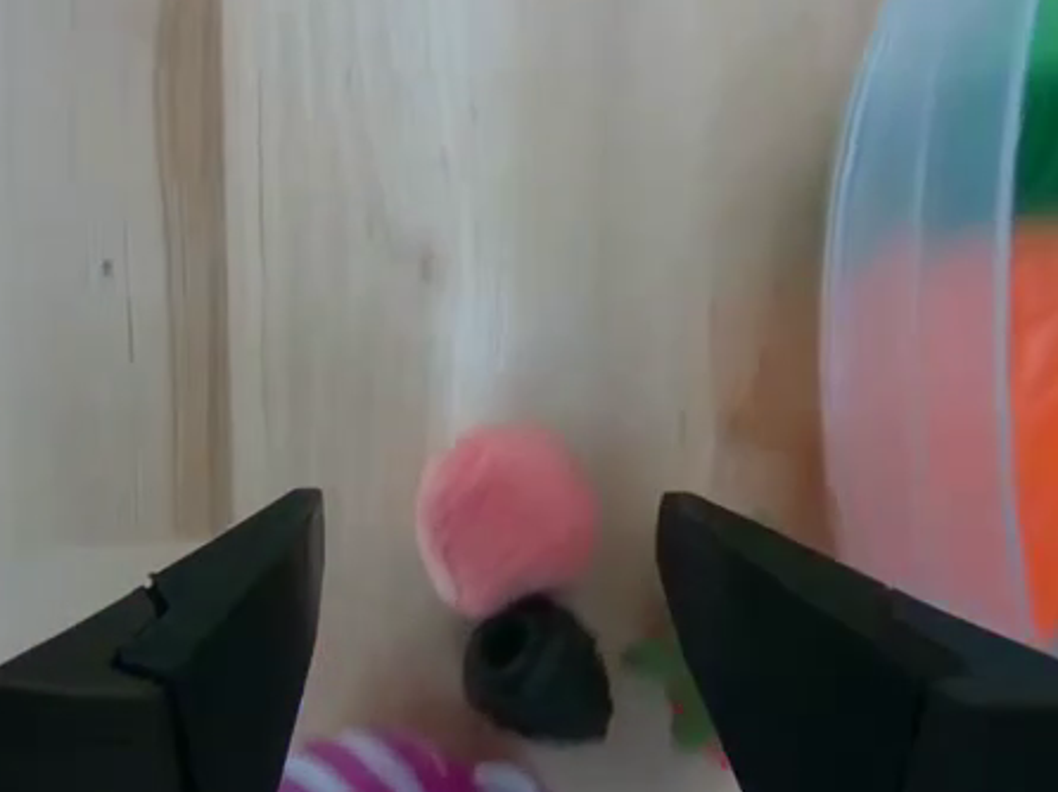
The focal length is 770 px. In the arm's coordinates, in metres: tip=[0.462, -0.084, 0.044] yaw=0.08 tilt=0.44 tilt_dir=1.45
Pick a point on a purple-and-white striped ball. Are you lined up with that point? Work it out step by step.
Purple-and-white striped ball: at (366, 769)
Spot straight below the gripper: (483, 516)
Offset right in the picture ≈ -0.018 m
Offset up in the picture ≈ -0.037 m
Picture right, in the arm's axes = (cos(yaw), sin(yaw)) = (cos(0.08), sin(0.08)) = (0.997, 0.080)
Picture up, in the arm's axes = (-sin(yaw), cos(yaw)) = (-0.080, 0.997)
Move = offset right × picture right + offset up × picture up = -0.018 × (0.997, 0.080) + (-0.037) × (-0.080, 0.997) = (-0.015, -0.038) m
Goal = tip + move = (0.462, -0.084) + (-0.015, -0.038) = (0.447, -0.122) m
Distance to move = √((-0.015)² + (-0.038)²) = 0.041 m
Lined up (within 0.02 m)? 0.041 ≥ 0.02, so no
